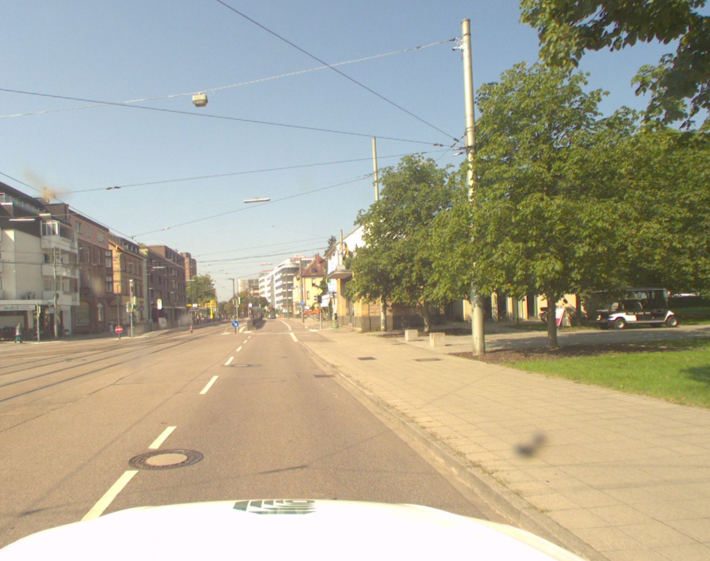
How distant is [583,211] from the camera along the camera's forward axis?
1305cm

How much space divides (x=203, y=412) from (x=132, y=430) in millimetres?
1491

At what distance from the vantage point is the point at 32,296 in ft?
138

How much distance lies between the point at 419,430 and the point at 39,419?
595 centimetres

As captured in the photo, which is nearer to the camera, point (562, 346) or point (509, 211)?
point (509, 211)

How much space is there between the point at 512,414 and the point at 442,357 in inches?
334

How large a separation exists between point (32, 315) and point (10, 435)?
148ft

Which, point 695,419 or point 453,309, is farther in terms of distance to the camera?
point 453,309

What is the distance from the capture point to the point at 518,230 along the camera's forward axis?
1386cm

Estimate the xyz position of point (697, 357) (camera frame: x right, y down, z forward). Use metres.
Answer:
(7.18, 1.69, 12.11)

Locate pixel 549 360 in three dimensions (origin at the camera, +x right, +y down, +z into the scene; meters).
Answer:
(4.53, 1.94, 12.97)

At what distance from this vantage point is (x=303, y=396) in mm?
9357

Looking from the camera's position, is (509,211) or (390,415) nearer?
(390,415)

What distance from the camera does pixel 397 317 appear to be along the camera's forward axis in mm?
33584

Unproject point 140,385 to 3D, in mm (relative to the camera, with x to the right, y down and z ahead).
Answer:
(-5161, 2476, 11154)

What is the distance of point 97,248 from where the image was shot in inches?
2413

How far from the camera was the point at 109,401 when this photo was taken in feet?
29.2

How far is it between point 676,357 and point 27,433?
13.0m

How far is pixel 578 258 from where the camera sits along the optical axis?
535 inches

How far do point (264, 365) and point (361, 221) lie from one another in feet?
46.8

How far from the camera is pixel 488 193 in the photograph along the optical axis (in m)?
14.5

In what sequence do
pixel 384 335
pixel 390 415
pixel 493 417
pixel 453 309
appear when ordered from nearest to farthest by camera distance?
pixel 493 417, pixel 390 415, pixel 384 335, pixel 453 309

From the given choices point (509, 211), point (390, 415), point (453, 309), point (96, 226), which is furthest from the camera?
point (96, 226)
